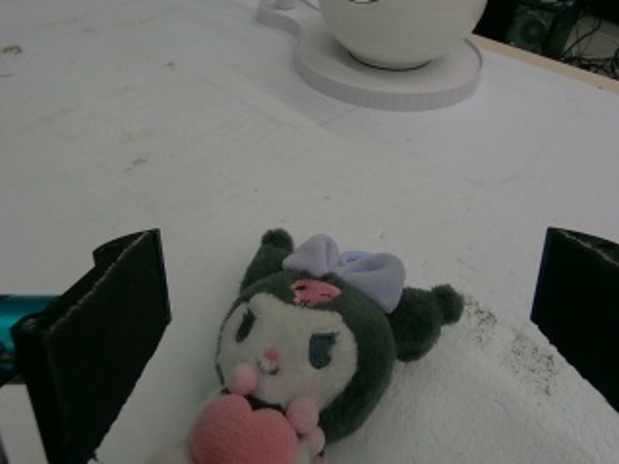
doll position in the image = (x=312, y=348)
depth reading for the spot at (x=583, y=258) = 3.3 in
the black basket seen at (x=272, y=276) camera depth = no black basket in this image
